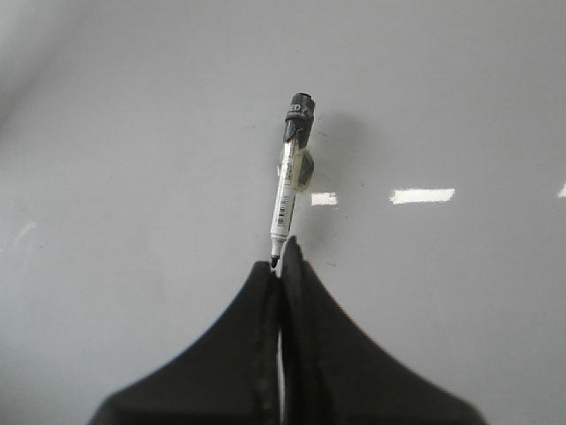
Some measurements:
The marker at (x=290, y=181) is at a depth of 11 inches.
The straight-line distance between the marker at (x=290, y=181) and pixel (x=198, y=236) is 4 inches.
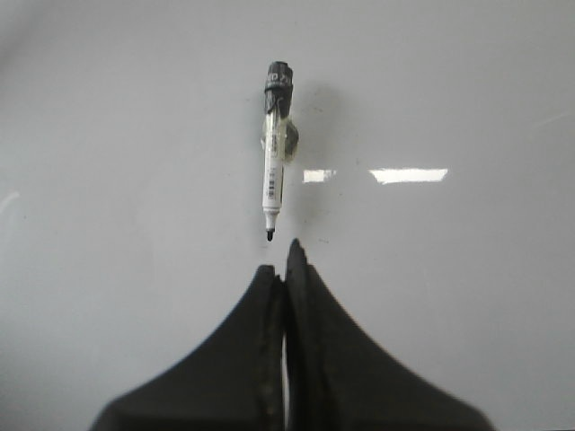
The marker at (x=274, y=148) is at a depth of 13 inches.
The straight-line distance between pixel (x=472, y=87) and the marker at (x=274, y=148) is 7 inches.
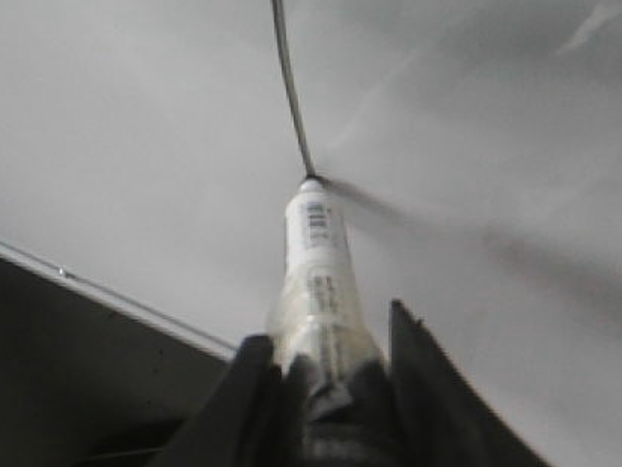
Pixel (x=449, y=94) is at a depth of 6 inches.
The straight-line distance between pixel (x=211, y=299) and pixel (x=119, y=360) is 34 inches.
